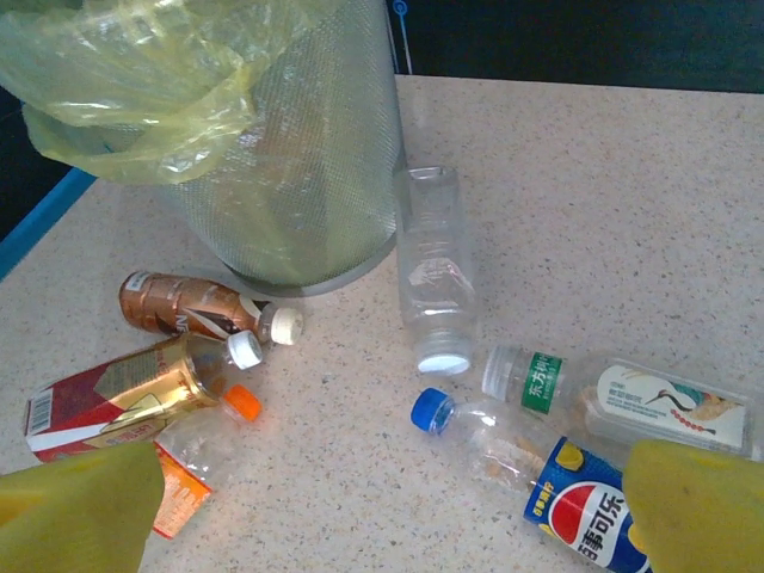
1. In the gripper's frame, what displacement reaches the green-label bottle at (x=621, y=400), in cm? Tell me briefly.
You'd move 14.2 centimetres right, 11.1 centimetres down and 15.5 centimetres forward.
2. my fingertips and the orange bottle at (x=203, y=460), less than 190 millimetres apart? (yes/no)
no
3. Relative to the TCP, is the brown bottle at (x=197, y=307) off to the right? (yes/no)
no
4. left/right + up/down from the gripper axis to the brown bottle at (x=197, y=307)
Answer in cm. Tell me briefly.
It's 16.4 centimetres left and 11.8 centimetres down.
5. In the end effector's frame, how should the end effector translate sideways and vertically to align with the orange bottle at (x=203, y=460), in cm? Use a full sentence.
It's 13.4 centimetres left and 18.9 centimetres down in the gripper's frame.
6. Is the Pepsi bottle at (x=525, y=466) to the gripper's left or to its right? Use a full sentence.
The Pepsi bottle at (x=525, y=466) is positioned to the gripper's right.
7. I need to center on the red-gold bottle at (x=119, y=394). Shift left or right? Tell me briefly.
The red-gold bottle at (x=119, y=394) lies to the gripper's left.
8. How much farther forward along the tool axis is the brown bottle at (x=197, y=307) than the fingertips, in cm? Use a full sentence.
In the gripper's forward direction, the gap from the tips to the brown bottle at (x=197, y=307) measures 28.6 centimetres.
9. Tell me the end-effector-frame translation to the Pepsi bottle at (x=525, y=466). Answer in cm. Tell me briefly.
Move 8.4 centimetres right, 14.7 centimetres down and 13.8 centimetres forward.
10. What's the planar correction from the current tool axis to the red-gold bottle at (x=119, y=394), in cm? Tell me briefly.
It's 20.5 centimetres left and 15.6 centimetres down.
